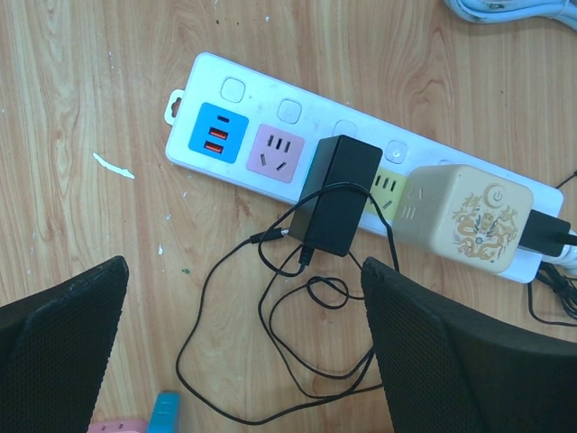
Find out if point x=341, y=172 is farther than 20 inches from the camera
no
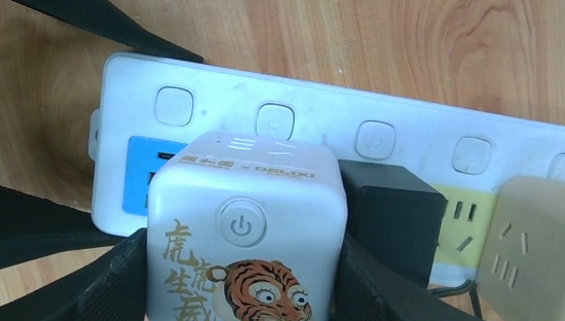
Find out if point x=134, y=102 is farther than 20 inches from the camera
no
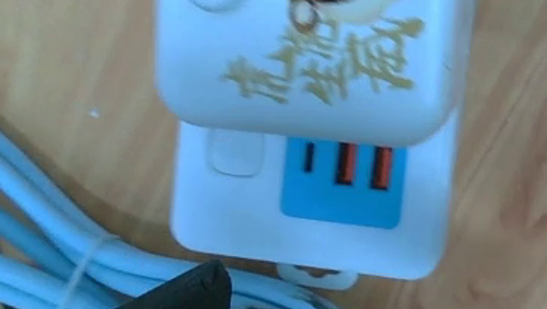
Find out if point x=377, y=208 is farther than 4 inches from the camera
yes
